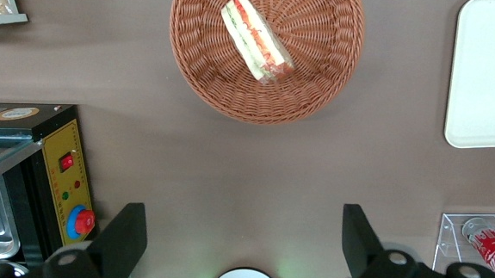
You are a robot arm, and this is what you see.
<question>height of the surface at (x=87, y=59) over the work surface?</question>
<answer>It's 0 mm up.</answer>
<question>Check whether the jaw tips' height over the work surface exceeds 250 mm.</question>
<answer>Yes</answer>
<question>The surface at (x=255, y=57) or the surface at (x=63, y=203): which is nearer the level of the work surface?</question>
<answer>It's the surface at (x=63, y=203).</answer>
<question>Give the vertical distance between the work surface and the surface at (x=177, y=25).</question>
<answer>It's 52 mm up.</answer>
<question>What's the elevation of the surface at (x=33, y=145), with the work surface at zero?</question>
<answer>Its height is 123 mm.</answer>
